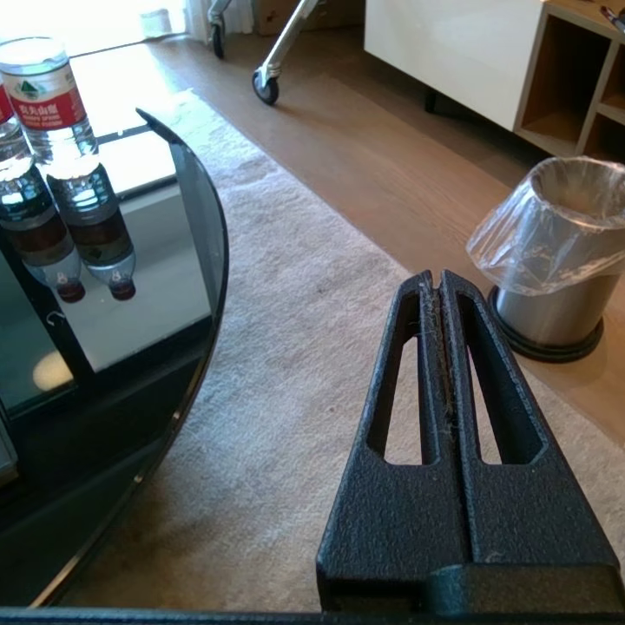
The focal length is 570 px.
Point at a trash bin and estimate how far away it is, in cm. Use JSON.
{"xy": [566, 235], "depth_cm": 84.4}
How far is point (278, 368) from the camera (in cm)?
100.7
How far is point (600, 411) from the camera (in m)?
0.98
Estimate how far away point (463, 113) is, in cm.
172.4
